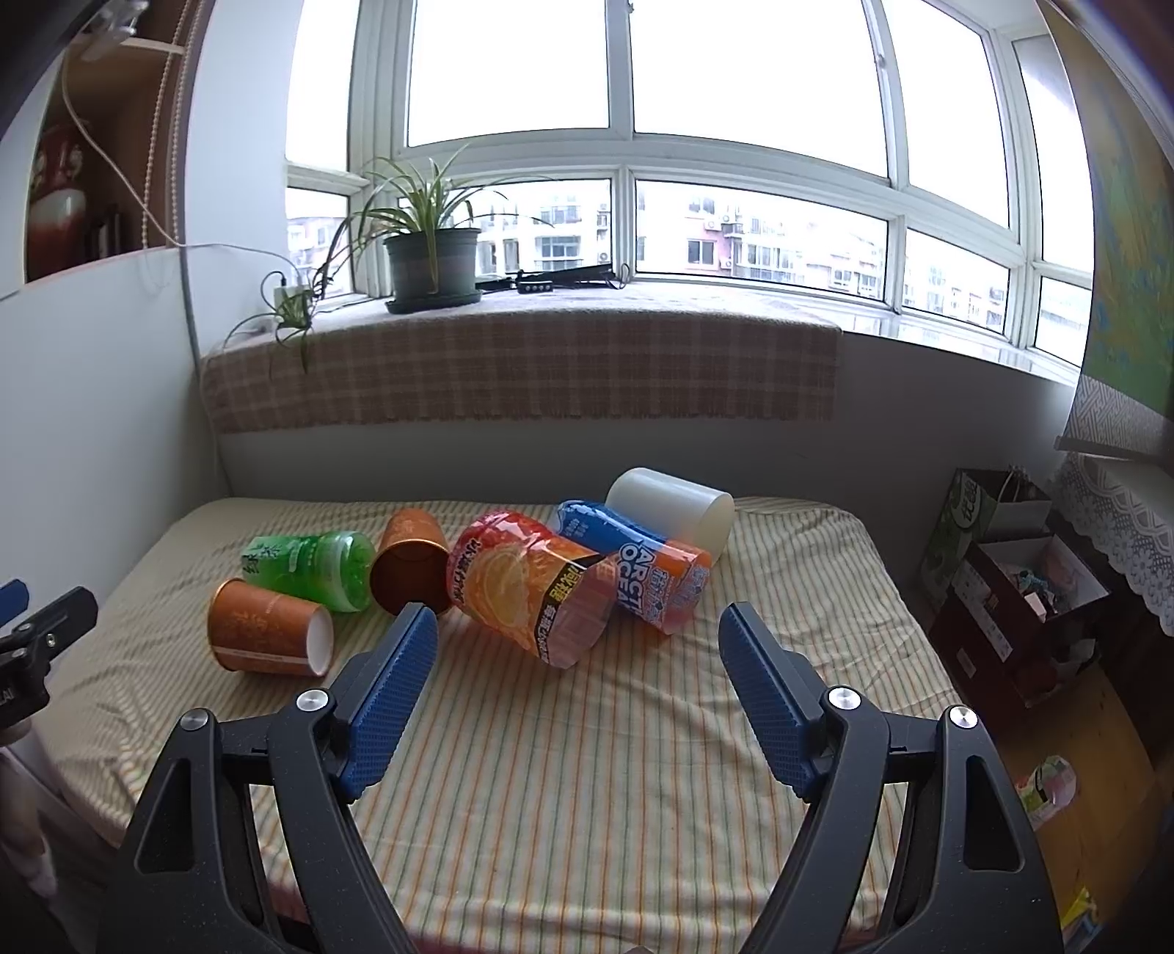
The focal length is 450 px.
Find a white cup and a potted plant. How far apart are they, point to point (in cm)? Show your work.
White cup: pixel (687, 511), depth ≈ 34.4 cm
Potted plant: pixel (422, 216), depth ≈ 53.2 cm
Difference in the image plane ≈ 50.7 cm
Depth difference = 53.2 − 34.4 = 18.8 cm
Total distance = √(difference in the image plane² + depth difference²) = √(50.7² + 18.8²) = 54.1 cm
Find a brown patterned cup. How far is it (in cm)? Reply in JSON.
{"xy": [258, 630], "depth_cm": 24.1}
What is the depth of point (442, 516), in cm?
46.2
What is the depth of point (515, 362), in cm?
52.3
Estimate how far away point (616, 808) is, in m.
0.202
